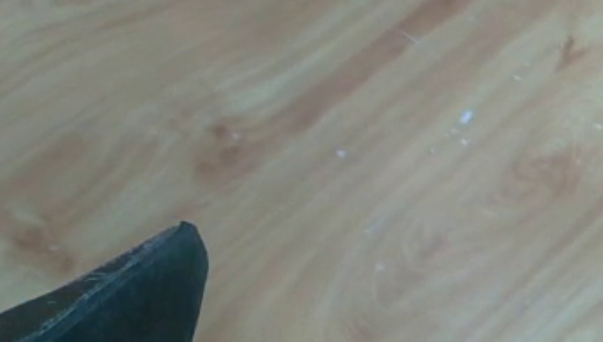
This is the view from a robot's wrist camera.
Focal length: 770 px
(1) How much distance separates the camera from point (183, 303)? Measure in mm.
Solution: That's 143 mm.
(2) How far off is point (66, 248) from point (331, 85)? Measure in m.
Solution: It's about 0.142 m.
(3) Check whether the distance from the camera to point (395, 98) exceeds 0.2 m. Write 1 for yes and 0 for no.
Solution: 1
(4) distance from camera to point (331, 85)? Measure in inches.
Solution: Depth: 15.1 in.
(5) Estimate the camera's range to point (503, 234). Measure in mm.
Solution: It's 385 mm away.
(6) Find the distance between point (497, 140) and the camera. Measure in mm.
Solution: I'd say 393 mm.
